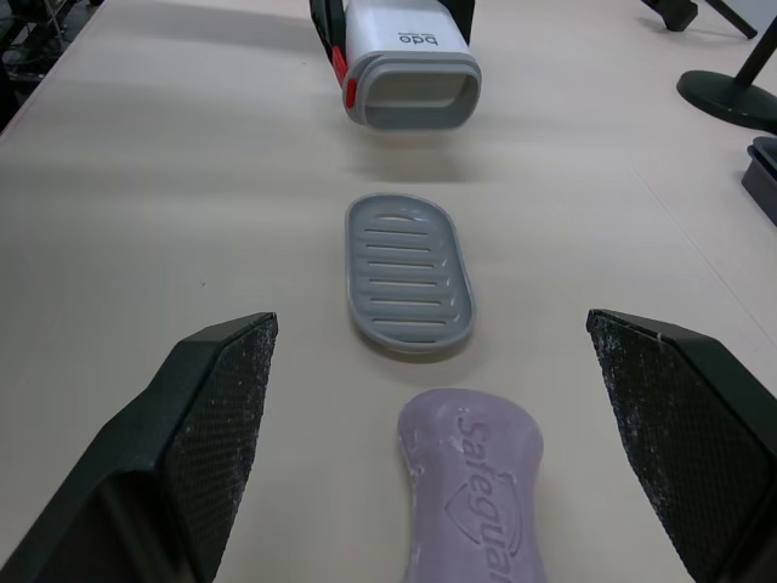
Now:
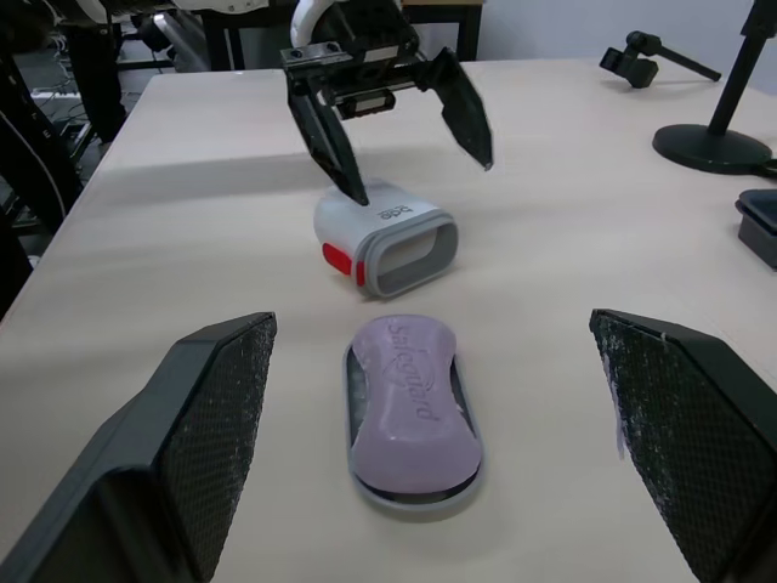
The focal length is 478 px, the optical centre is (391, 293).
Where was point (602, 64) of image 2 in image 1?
[644, 0]
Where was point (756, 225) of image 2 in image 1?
[763, 172]
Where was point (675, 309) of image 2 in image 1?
[671, 233]
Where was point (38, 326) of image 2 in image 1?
[32, 141]
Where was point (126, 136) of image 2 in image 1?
out of view
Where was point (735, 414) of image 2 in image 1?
on the gripper
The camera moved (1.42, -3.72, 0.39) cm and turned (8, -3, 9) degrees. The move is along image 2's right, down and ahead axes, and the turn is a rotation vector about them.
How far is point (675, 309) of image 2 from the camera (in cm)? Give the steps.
Match in image 1: (671, 233)
Lens distortion: small
Without the rotation = (671, 233) rotated by (-8, 3, -9) degrees = (693, 253)
Parallax in y = 253 - 309 = -56 px
Pixels from centre = 253 - 293 = -40 px
Depth = (focal length * move down - pixels from centre * move ahead) / parallax = (478 * (-3.72) - (-40) * 0.39) / (-56) = (-1778.16 - (-15.6)) / (-56) = -1762.56 / (-56) = 31.5 cm
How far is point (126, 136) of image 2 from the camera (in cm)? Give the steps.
Match in image 1: out of view, so can't triangulate
Depth by eye ≈ 54.6 cm
